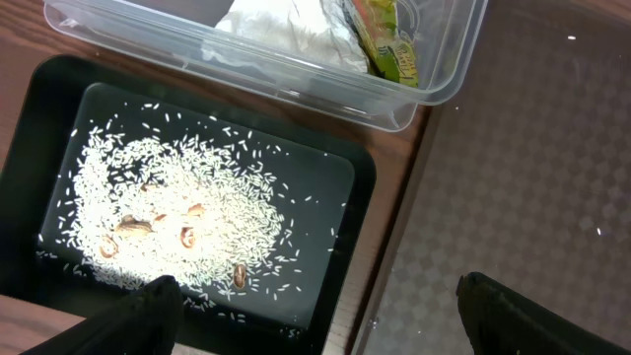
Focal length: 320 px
Figure out the distance from the fingertips to the black tray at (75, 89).
29.1 centimetres
